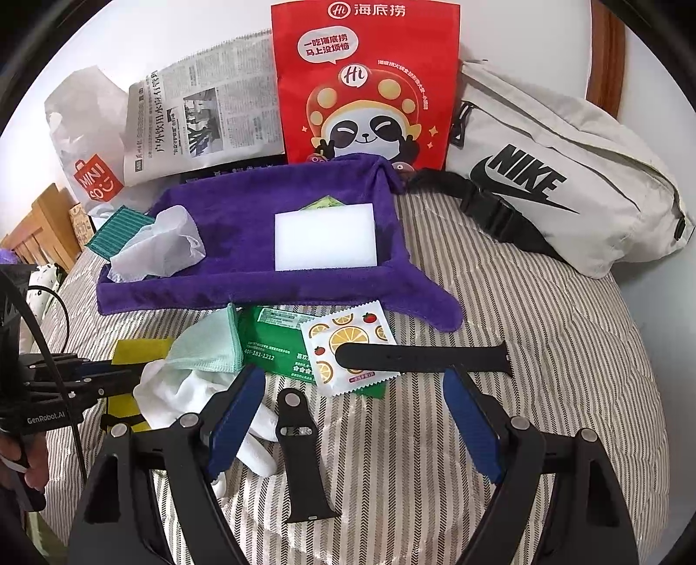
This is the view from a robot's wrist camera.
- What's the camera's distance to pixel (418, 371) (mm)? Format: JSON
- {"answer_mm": 180}
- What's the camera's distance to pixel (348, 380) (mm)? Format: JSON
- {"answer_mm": 178}
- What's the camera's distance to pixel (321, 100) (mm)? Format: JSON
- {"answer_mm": 275}
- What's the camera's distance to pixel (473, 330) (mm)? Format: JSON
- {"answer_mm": 203}
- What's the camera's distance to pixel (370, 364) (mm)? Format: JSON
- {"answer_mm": 182}
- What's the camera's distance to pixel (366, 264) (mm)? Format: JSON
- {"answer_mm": 198}
